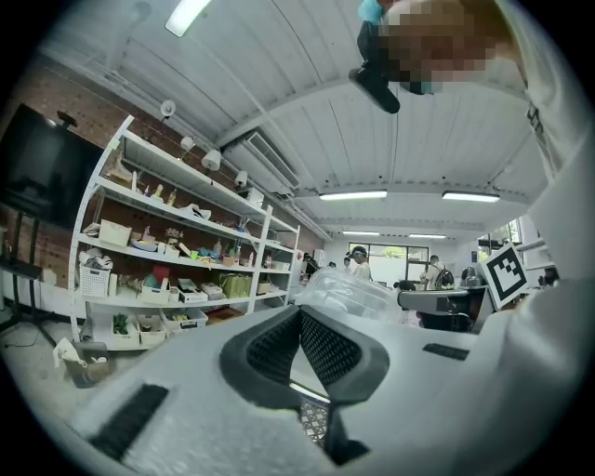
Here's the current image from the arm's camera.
how far away is pixel (x=340, y=133) from the camera in this shot
5.1 ft

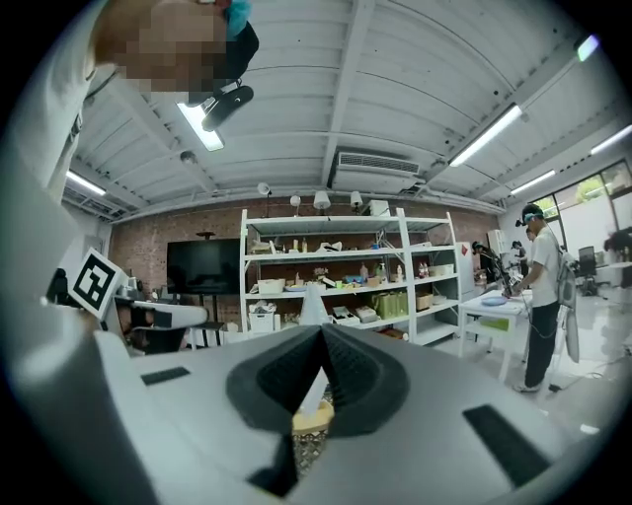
how far away is pixel (x=351, y=260) from the camera in this shot
7.5 ft

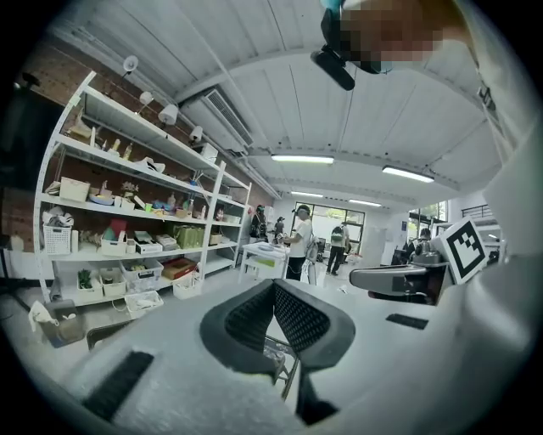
how far away is pixel (x=305, y=136) from the camera in this shot
7.0 ft

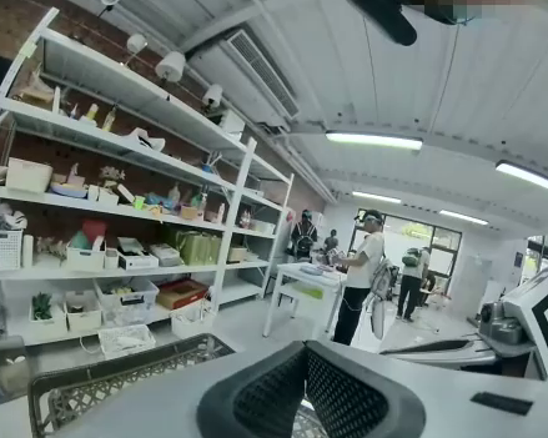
how far away is pixel (x=402, y=100) from the camera in this shot
5.7 ft

